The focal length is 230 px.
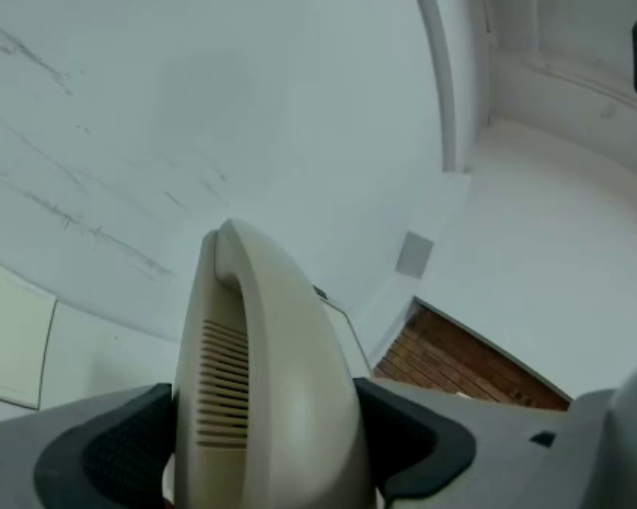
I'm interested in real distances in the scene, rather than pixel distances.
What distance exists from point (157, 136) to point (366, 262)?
0.860 metres

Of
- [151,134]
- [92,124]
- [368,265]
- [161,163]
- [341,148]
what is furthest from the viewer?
[368,265]

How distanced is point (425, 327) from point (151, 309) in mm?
1362

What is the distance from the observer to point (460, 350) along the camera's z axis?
3.792 feet

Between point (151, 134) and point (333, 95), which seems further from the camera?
point (333, 95)

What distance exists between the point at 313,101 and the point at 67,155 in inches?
19.46

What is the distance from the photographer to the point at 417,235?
118.0 centimetres

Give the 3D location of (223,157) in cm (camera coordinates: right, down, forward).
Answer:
(-16.6, -18.3, 37.8)

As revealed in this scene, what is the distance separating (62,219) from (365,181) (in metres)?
0.774

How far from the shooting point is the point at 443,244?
49.38 inches

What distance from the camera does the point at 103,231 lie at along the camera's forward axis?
25.6 cm

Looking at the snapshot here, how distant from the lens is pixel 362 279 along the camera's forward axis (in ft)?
3.326

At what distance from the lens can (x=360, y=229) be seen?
83.7cm

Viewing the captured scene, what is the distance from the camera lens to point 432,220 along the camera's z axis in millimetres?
1192

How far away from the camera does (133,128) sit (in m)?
0.246

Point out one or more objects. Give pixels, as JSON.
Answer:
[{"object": "rounded handset", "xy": [264, 404]}]

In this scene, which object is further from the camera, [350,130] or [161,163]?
[350,130]

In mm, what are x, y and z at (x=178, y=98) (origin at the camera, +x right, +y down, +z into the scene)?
(-205, -256, 280)
